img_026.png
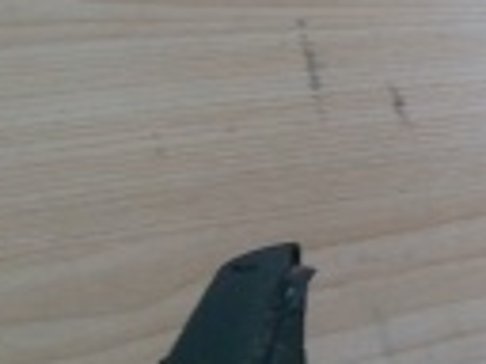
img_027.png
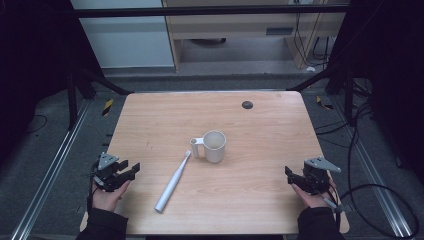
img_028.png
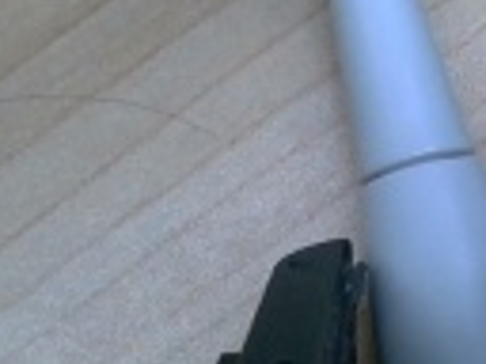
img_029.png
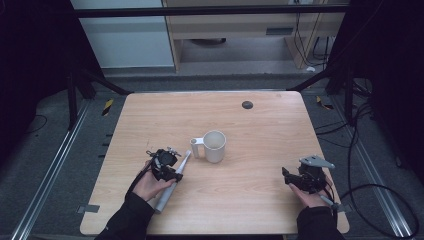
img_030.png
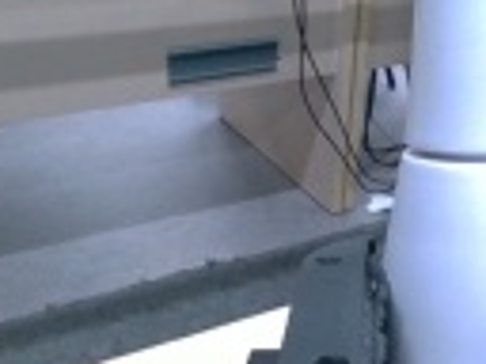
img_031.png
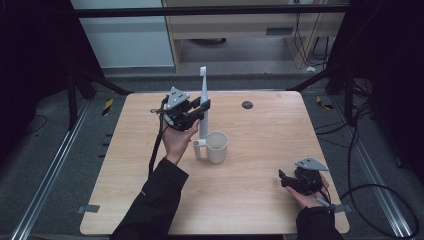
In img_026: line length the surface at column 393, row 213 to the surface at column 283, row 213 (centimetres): 3
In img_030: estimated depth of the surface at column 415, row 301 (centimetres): 9
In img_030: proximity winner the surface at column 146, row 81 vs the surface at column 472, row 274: surface at column 472, row 274
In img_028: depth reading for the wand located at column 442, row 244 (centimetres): 8
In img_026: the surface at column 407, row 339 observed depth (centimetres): 17
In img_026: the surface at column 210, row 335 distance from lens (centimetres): 8
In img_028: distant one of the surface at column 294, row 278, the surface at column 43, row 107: surface at column 43, row 107
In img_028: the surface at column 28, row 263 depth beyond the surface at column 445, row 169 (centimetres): 4
